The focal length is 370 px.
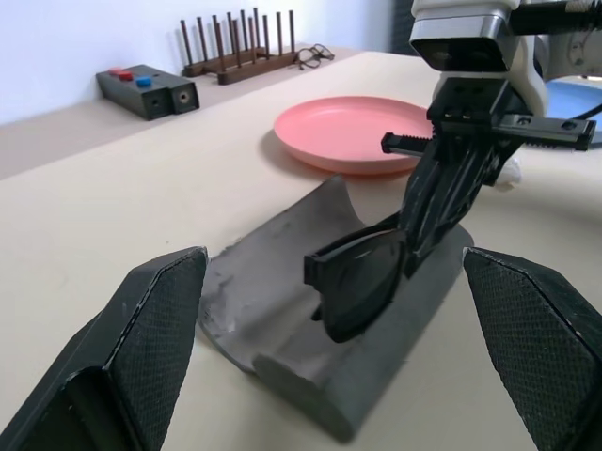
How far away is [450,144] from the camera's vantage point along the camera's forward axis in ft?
0.682

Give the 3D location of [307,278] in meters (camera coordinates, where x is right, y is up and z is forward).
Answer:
(0.002, -0.019, 0.147)

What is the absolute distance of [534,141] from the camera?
0.616 feet

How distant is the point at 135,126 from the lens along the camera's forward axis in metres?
0.494

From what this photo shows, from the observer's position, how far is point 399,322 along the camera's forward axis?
0.190 metres

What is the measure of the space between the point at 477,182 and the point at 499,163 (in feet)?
0.109

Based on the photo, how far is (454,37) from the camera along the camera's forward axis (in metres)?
0.162

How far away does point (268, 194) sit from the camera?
330 millimetres

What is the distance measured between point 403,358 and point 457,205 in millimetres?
84

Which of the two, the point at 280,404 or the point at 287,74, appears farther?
the point at 287,74

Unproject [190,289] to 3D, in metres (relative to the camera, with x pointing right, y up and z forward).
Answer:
(-0.027, -0.015, 0.090)

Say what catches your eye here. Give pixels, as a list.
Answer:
- glasses [362,282]

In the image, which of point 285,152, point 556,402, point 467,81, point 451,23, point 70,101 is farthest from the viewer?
point 70,101

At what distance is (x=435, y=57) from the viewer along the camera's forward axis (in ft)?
0.614

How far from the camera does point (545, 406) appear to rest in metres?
0.069

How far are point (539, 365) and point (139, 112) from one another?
55.9 cm

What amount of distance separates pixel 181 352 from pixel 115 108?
584 millimetres

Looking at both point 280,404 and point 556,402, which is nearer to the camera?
point 556,402
